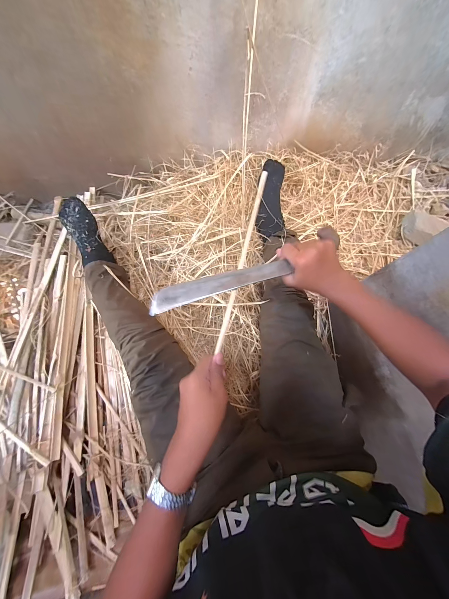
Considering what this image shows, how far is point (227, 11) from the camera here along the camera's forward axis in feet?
1.553

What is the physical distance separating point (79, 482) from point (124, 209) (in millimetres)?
849

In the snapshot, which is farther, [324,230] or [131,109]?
[131,109]

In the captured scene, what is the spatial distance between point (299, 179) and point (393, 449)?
2.769 feet

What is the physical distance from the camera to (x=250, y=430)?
423 mm

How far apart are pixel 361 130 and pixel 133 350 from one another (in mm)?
1018

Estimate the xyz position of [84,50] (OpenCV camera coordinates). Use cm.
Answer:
(-31.9, -56.5, 49.8)

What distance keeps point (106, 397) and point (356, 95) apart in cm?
118.8

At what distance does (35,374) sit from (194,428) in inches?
23.27

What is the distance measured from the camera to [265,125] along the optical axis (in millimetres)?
714

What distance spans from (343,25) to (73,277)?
3.212ft

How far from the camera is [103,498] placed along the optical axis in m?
0.585

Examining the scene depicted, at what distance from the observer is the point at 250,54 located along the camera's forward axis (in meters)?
0.492

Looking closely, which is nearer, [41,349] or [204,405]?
[204,405]

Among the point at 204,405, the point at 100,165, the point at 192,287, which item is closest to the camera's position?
the point at 204,405

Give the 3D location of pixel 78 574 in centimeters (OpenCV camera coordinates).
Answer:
(-34.5, 64.9, 51.7)

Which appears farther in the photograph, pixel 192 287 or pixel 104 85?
pixel 104 85

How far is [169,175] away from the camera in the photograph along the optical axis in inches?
31.33

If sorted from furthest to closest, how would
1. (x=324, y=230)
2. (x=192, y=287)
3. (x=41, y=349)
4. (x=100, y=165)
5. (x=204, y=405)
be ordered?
(x=100, y=165) → (x=41, y=349) → (x=324, y=230) → (x=192, y=287) → (x=204, y=405)

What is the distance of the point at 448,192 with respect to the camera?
861mm

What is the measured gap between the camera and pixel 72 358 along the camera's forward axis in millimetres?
663

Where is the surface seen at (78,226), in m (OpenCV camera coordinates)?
(-0.448, -0.225, 0.673)

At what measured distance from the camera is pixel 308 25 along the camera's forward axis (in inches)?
19.95
